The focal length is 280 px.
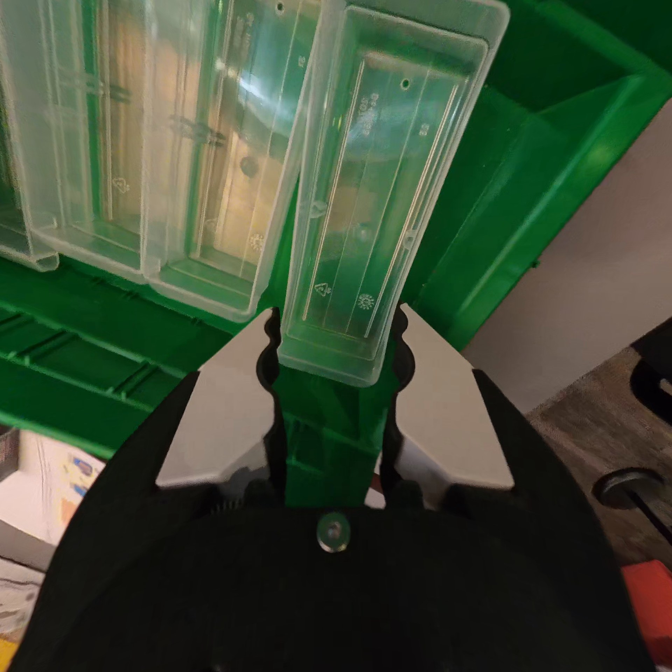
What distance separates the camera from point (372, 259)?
0.513 feet

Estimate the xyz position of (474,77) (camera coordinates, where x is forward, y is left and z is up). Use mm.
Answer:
(106, -52, 97)

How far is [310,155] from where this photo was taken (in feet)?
0.401

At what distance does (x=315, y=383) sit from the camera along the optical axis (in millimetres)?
203

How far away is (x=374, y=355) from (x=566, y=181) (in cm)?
10.5

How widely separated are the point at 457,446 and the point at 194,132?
0.182 m

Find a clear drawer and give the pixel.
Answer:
(378, 189)

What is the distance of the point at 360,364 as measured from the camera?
0.504ft

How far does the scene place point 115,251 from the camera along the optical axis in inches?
6.04

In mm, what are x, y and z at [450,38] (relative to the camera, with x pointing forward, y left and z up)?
(100, -41, 105)

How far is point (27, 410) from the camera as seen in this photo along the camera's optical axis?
4.84 inches

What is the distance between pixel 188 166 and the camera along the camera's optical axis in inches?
5.93

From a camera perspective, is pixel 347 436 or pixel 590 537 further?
pixel 347 436

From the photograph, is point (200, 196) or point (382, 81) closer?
point (382, 81)

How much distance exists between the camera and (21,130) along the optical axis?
0.123 metres

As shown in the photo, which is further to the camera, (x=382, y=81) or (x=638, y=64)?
(x=382, y=81)

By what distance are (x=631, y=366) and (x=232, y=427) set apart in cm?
130.2

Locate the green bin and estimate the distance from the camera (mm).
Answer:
(545,189), 108 mm

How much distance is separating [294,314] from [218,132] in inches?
4.00
